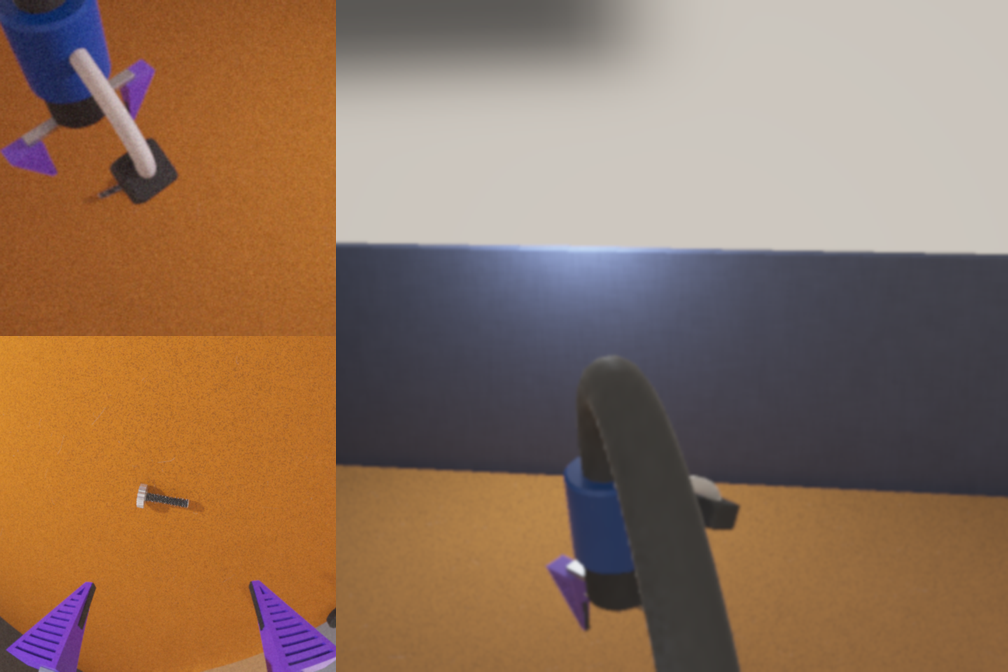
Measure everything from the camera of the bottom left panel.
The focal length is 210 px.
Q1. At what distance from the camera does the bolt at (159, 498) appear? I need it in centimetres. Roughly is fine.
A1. roughly 20 centimetres

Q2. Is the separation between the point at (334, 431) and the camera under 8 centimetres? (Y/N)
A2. N

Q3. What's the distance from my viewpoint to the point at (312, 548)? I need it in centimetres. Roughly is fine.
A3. roughly 24 centimetres

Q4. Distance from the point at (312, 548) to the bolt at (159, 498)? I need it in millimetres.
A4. roughly 220 millimetres

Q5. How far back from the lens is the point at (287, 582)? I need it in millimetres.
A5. roughly 266 millimetres

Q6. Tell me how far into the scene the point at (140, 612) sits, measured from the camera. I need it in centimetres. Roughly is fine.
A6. roughly 31 centimetres

